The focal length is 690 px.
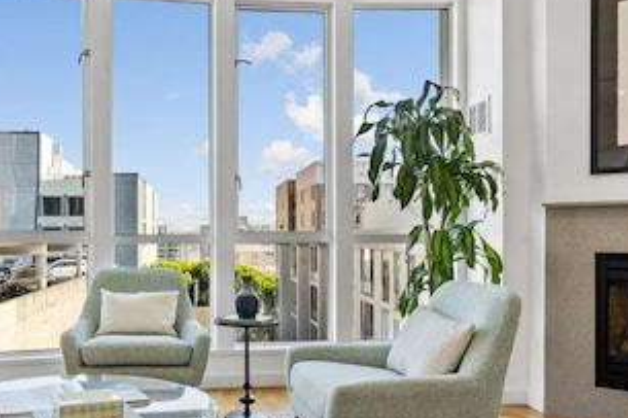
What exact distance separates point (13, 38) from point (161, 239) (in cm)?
165

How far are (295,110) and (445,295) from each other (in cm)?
224

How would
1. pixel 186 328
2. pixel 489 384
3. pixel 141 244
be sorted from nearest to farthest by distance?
1. pixel 489 384
2. pixel 186 328
3. pixel 141 244

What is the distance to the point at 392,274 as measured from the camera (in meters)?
5.03

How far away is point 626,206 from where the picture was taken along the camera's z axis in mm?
4130

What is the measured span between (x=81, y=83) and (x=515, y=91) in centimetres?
276

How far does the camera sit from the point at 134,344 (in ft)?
11.3

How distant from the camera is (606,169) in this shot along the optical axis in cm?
417

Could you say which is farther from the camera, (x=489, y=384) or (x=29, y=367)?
(x=29, y=367)

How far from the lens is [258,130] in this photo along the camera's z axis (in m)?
4.87

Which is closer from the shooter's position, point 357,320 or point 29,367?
point 29,367

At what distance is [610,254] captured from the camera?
4.18 meters

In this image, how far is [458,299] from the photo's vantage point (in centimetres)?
298

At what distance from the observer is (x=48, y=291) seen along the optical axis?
4.35m

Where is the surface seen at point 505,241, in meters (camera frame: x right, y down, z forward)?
(1.15, 0.21, 4.51)

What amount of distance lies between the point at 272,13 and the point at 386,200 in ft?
5.08

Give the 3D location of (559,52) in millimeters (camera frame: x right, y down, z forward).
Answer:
(1379, -897, 4351)

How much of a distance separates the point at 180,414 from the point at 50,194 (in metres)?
2.49

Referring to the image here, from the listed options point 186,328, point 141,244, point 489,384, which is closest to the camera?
point 489,384

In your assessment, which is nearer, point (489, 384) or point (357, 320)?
point (489, 384)

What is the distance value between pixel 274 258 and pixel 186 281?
0.71 m

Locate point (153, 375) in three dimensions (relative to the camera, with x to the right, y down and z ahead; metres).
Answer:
(-0.84, 0.87, 3.46)

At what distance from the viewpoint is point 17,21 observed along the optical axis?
4.30 meters
